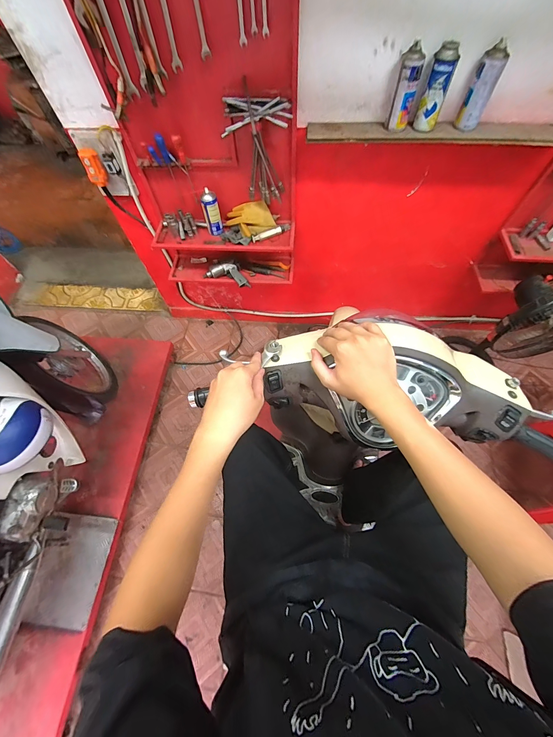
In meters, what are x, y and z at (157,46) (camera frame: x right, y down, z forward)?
(-0.314, -0.853, 0.772)

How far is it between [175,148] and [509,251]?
1.304 metres

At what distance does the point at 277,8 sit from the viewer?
0.714 m

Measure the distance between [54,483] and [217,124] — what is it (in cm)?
141.5

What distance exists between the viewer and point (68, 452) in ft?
4.074

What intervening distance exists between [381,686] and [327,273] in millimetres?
1483

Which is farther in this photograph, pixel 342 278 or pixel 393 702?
pixel 342 278

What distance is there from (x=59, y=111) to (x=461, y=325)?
201.6 centimetres

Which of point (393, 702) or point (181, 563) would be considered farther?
point (181, 563)

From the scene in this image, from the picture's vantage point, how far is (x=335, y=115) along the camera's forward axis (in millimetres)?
912

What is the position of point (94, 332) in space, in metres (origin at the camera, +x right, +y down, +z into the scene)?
(-1.153, -0.225, 1.848)

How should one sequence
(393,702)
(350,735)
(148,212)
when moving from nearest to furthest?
(350,735) → (393,702) → (148,212)

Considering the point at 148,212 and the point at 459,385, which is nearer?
the point at 459,385

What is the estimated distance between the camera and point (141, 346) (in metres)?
1.703

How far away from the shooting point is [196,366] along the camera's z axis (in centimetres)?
176.9

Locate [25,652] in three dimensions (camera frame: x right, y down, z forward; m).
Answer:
(-0.958, 1.084, 1.111)

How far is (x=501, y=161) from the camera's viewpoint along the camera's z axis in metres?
0.964

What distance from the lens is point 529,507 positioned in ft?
4.606

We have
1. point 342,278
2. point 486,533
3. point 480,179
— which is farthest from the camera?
point 342,278

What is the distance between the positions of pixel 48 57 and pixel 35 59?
0.144ft

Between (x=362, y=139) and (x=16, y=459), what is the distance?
4.762 feet

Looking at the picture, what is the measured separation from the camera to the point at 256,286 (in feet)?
5.402

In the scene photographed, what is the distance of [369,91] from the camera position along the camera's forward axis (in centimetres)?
85.5
